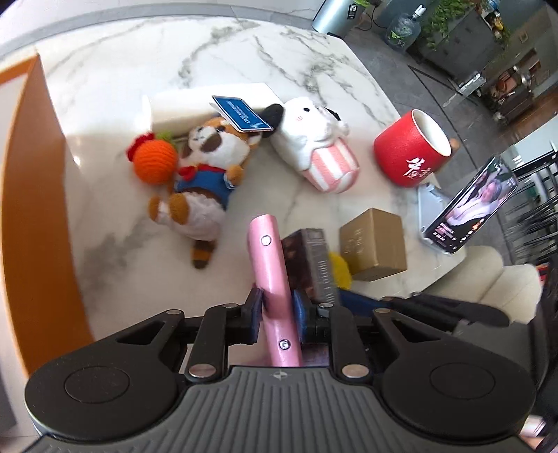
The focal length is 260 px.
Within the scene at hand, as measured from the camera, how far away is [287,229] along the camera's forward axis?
10.45 inches

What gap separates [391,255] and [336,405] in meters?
0.204

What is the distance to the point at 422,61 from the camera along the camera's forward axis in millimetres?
1947

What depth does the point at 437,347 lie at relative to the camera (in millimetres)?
62

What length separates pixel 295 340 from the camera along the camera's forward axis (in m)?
0.138

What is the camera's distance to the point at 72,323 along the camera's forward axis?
13.5 cm

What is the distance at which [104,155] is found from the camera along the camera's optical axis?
0.711ft

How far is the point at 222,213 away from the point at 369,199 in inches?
8.08

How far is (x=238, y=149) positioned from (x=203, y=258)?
96mm

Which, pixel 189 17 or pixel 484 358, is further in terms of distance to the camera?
pixel 189 17

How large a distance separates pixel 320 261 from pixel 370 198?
0.173 m

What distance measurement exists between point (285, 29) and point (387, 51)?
1.935 m

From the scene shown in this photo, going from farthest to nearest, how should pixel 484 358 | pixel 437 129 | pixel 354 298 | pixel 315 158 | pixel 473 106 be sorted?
pixel 473 106 → pixel 437 129 → pixel 315 158 → pixel 354 298 → pixel 484 358

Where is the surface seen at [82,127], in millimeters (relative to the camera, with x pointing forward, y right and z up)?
(215, -222, 120)

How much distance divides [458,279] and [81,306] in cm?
56.1

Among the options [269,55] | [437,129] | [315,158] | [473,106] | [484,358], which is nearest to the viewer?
[484,358]

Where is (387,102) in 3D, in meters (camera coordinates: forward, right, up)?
(0.456, 0.222, 0.267)

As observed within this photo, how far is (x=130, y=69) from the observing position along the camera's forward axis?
0.859 ft

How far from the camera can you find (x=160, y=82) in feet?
0.893

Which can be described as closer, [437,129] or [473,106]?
[437,129]

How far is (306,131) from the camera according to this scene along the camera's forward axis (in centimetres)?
24.1

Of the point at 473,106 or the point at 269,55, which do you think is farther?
the point at 473,106

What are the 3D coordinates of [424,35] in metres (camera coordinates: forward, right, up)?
(1.688, 1.419, 1.928)
